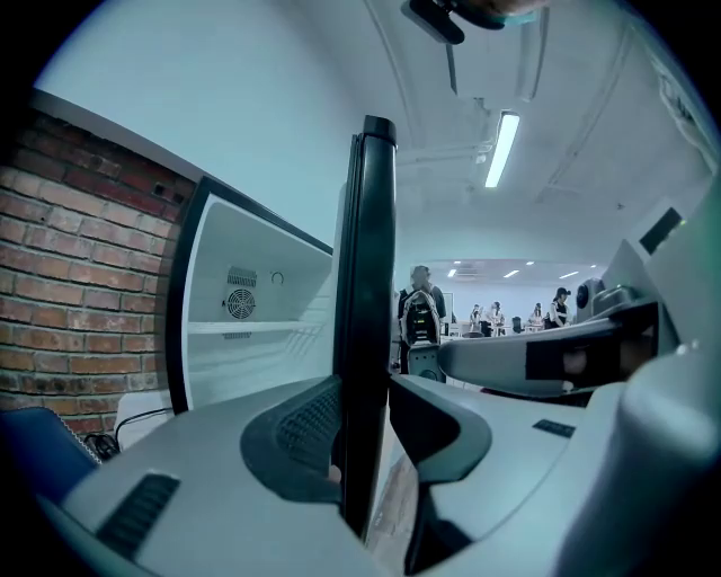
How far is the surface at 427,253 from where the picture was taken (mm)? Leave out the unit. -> 3061
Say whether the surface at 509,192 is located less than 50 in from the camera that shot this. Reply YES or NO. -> NO
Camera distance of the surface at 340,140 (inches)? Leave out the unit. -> 41
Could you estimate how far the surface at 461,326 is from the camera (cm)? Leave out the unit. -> 390
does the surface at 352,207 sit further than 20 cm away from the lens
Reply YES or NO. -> NO
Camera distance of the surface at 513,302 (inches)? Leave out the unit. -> 142
